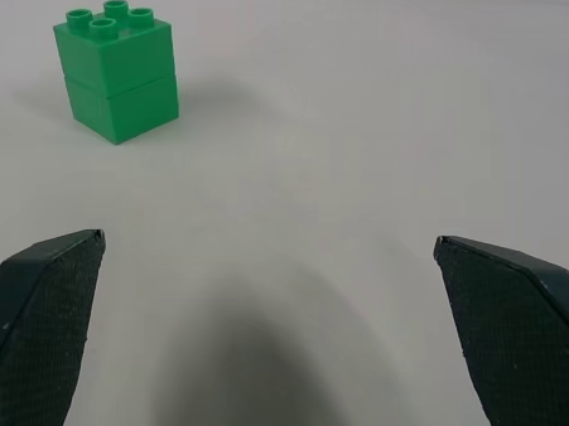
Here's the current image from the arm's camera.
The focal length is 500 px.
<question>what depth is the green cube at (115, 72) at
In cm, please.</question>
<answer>19.4 cm</answer>
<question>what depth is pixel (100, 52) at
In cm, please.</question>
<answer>18.6 cm</answer>
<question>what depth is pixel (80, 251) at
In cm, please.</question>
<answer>8.7 cm</answer>
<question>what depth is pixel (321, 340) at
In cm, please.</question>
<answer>13.3 cm</answer>
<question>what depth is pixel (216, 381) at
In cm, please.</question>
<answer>12.3 cm</answer>
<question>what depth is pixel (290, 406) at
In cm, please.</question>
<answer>11.9 cm</answer>
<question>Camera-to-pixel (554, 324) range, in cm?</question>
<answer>7.0 cm</answer>
